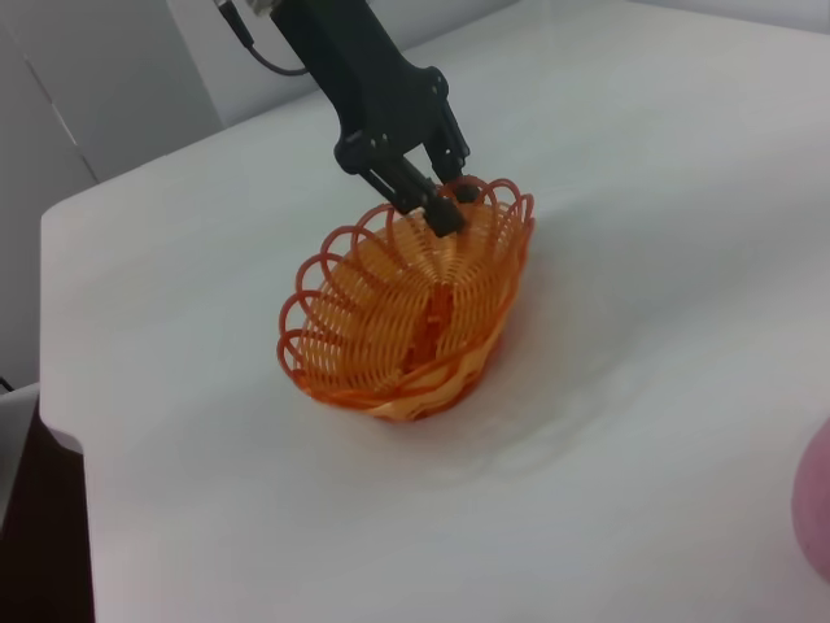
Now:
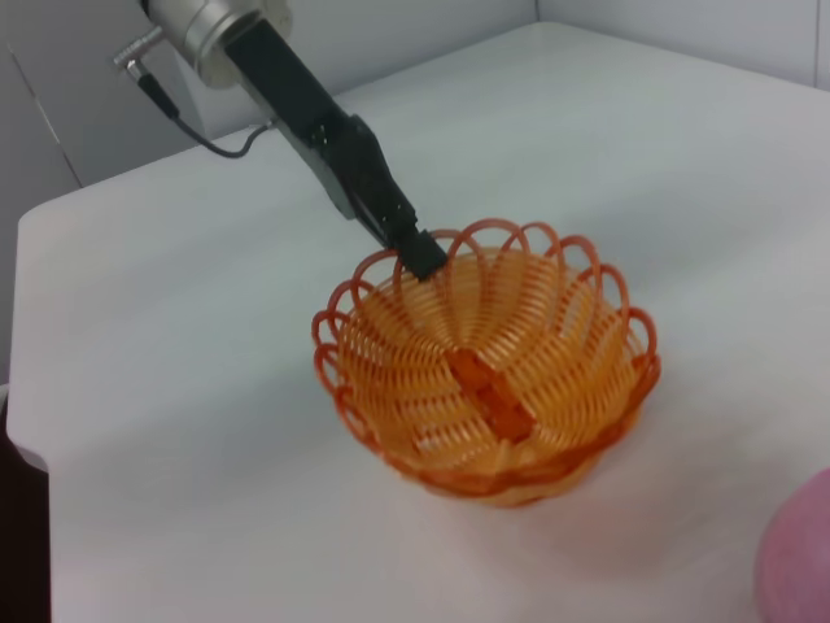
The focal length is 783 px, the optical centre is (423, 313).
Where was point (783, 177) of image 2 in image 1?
[801, 126]
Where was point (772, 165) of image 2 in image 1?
[789, 116]
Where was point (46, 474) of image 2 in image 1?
[80, 455]
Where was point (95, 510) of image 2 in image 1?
[130, 486]
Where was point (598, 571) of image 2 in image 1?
[631, 516]
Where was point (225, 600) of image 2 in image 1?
[262, 563]
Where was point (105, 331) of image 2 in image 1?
[130, 317]
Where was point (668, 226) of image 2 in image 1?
[686, 182]
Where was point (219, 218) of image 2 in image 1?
[236, 203]
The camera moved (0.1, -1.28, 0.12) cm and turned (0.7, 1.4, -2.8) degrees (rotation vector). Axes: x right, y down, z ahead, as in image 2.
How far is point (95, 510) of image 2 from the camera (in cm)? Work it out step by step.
In image 1: (130, 486)
Lens distortion: small
Corrected for the turn = (130, 486) rotated by (-0.7, -1.4, 2.8) degrees = (99, 483)
Shift in y = 483 - 510 = -27 px
Pixels from centre = 483 - 313 = 170 px
Depth = (focal length * move down - pixels from centre * move ahead) / shift = (783 * (-1.28) - 170 * 0.12) / (-27) = (-1002.24 - 20.4) / (-27) = -1022.64 / (-27) = 37.9 cm
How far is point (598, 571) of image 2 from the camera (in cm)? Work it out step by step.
In image 1: (631, 516)
Lens distortion: small
Corrected for the turn = (631, 516) rotated by (-0.7, -1.4, 2.8) degrees = (601, 534)
Shift in y = 534 - 571 = -37 px
Pixels from centre = 534 - 313 = 221 px
Depth = (focal length * move down - pixels from centre * move ahead) / shift = (783 * (-1.28) - 221 * 0.12) / (-37) = (-1002.24 - 26.52) / (-37) = -1028.76 / (-37) = 27.8 cm
